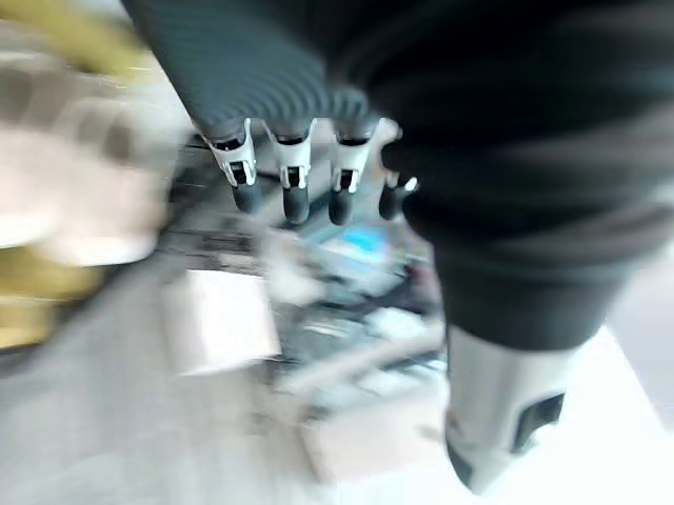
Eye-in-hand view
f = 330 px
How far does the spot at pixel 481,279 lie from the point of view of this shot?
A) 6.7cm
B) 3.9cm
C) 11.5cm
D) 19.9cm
A)

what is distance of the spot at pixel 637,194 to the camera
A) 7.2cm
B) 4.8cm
B)

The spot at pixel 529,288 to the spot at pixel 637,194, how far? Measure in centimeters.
2.2cm.

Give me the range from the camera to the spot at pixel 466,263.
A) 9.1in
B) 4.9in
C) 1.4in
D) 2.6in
D)

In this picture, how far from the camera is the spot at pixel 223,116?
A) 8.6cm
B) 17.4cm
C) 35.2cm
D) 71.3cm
A)

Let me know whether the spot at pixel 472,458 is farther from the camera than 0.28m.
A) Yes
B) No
B)

